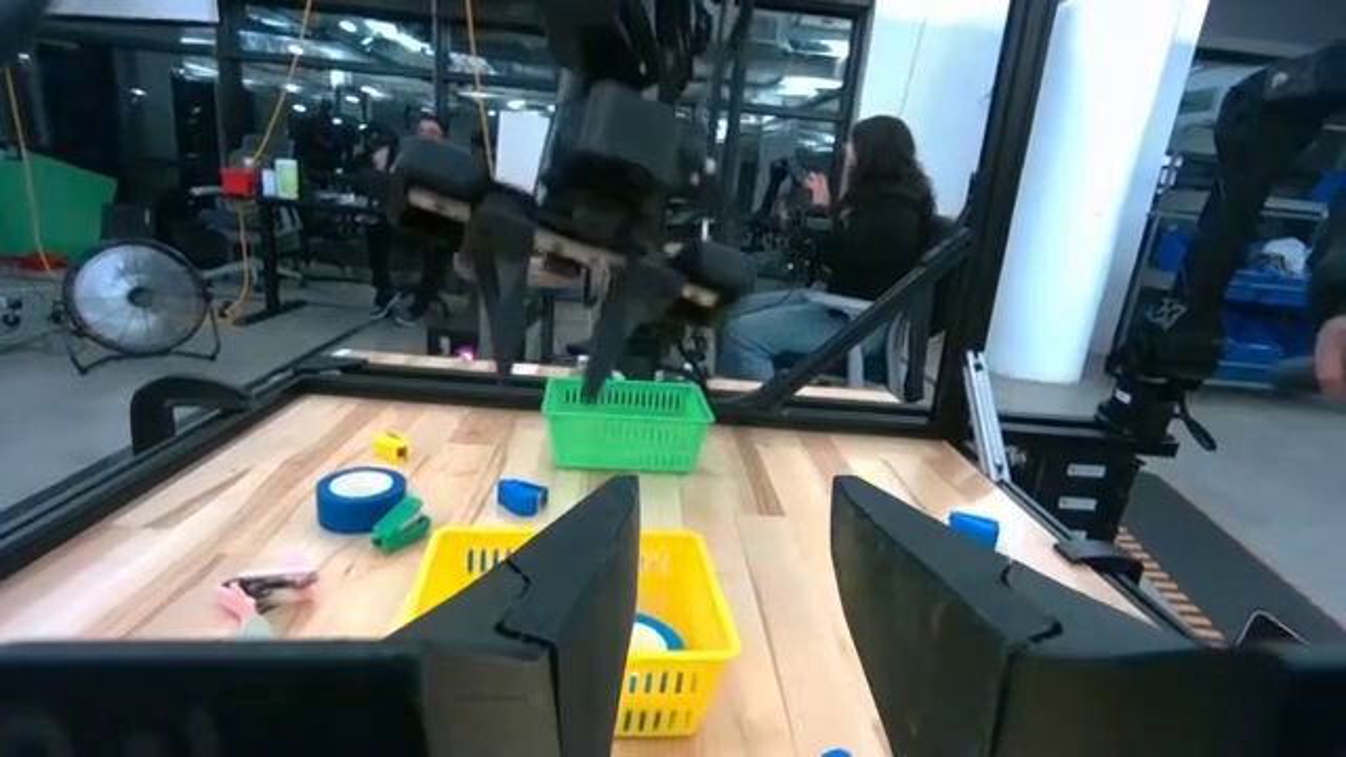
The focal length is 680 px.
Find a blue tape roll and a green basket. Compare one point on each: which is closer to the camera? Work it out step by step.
Blue tape roll: at (362, 493), depth ≈ 49.4 cm
Green basket: at (638, 432), depth ≈ 60.7 cm
Compare the depths: 49.4 < 60.7
Closer to the camera: blue tape roll
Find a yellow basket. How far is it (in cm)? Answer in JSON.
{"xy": [669, 682], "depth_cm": 30.6}
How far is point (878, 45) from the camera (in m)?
4.262
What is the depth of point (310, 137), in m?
4.246
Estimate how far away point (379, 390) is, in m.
0.753
